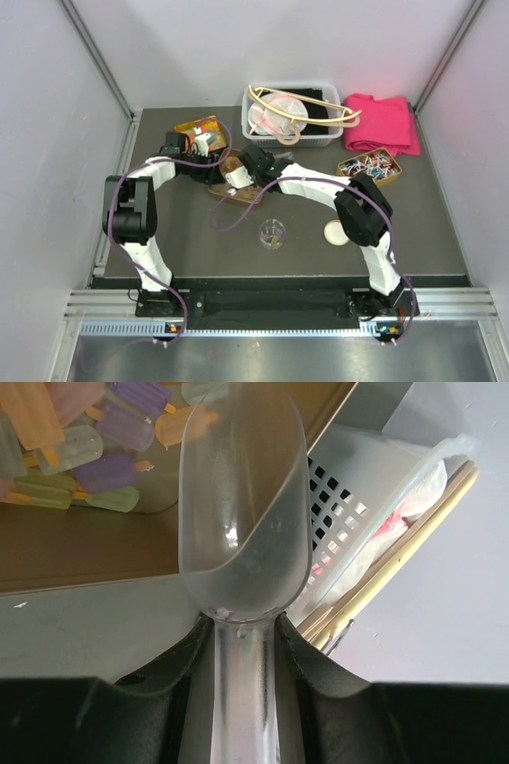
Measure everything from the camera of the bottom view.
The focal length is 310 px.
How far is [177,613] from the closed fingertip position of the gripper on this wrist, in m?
0.196

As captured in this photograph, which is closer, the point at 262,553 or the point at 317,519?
the point at 262,553

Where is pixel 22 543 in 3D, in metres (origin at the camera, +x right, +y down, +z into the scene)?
(-0.089, -0.012, 0.119)

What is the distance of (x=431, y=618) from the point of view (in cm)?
42.6

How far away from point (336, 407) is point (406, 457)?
0.057 m

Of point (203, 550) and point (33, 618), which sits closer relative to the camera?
point (203, 550)

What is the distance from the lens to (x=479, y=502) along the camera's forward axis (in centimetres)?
35.7

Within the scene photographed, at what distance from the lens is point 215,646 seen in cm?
12.0

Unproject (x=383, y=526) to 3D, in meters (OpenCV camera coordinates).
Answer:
(0.105, -0.040, 0.253)

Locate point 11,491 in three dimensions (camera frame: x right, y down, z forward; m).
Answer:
(-0.094, -0.032, 0.119)

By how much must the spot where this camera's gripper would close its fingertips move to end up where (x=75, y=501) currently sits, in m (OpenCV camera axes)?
(-0.083, -0.056, 0.001)

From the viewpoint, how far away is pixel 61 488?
0.447ft

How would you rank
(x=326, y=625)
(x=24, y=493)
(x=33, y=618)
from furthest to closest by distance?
(x=326, y=625)
(x=33, y=618)
(x=24, y=493)

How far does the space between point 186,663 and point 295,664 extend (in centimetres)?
3.0

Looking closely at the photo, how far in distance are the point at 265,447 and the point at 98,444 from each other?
74 millimetres

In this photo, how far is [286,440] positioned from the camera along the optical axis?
0.129 m

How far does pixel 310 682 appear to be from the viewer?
71mm

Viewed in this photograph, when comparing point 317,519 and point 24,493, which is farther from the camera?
point 317,519

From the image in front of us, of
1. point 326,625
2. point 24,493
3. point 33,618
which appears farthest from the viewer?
point 326,625

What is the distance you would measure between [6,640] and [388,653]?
47.0cm

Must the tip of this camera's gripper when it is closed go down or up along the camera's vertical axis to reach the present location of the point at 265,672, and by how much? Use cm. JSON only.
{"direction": "down", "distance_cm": 1.9}

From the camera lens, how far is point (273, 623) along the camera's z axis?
131 mm

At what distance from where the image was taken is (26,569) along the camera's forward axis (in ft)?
0.365

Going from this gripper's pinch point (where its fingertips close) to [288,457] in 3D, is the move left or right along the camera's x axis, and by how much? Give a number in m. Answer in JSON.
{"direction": "right", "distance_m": 0.018}

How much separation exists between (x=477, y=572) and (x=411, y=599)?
0.290 feet

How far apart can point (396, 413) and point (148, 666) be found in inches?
16.67

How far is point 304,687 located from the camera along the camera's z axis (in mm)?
67
